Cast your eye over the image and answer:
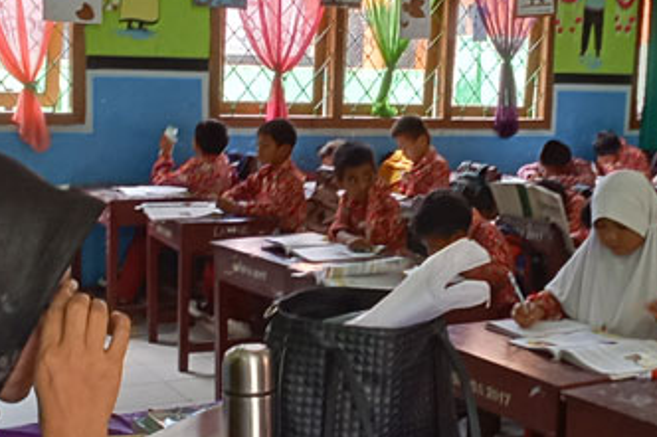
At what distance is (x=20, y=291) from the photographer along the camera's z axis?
1169 millimetres

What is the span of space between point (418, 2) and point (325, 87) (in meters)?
0.83

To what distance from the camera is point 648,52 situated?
28.9 feet

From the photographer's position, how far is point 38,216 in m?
1.18

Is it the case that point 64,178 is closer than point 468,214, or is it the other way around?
point 468,214

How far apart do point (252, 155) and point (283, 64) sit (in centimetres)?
81

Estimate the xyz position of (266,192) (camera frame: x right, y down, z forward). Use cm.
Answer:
(-30, -12, 578)

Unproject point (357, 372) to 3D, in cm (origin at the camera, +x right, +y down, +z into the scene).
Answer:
(4, 21, 160)

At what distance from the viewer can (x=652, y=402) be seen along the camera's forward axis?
7.89 ft

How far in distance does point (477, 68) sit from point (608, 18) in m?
1.13

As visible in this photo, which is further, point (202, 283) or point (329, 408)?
point (202, 283)

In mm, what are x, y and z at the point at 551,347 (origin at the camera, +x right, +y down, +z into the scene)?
(538, 311, 2829)

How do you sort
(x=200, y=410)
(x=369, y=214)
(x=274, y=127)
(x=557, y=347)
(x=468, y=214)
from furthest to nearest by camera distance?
1. (x=274, y=127)
2. (x=369, y=214)
3. (x=468, y=214)
4. (x=557, y=347)
5. (x=200, y=410)

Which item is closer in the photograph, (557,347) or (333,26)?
(557,347)

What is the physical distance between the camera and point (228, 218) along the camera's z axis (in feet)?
17.4

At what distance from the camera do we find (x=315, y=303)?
1.83 meters

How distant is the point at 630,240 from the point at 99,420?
226cm

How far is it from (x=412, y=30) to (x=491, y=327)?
16.0 ft

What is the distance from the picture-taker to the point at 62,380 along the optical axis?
3.96 ft

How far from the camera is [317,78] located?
25.0 ft

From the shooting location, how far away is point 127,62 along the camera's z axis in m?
6.97

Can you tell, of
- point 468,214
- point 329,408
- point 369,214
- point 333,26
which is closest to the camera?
point 329,408

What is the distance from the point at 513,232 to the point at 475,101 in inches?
132
